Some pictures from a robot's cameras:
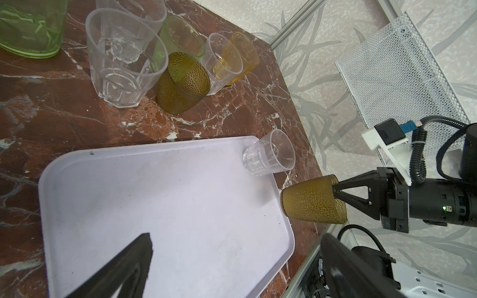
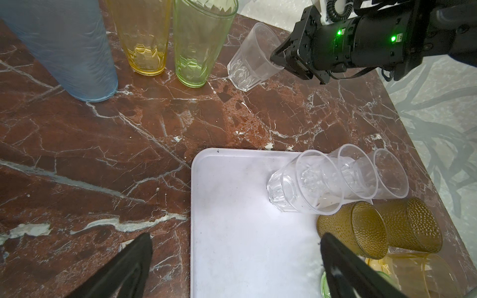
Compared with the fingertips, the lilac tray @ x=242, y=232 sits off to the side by 10 mm right.
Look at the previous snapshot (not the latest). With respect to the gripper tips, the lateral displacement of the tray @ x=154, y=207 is 115 mm left.
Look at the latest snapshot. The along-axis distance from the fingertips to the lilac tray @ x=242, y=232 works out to 113 mm.
